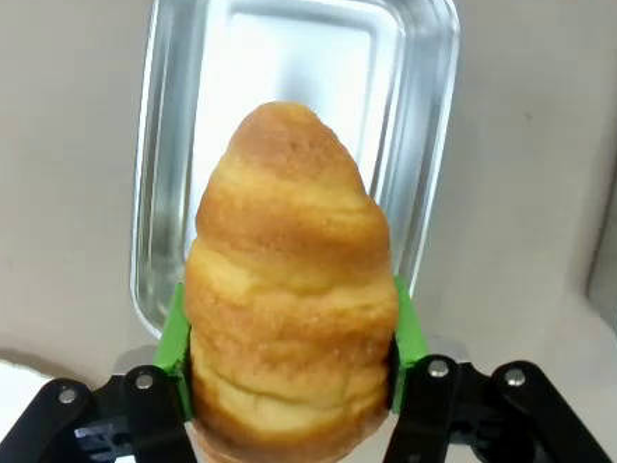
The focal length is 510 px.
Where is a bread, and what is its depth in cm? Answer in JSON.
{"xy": [290, 304], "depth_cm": 11.0}
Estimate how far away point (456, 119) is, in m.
0.26
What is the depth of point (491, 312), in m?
0.28
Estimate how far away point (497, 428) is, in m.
0.10
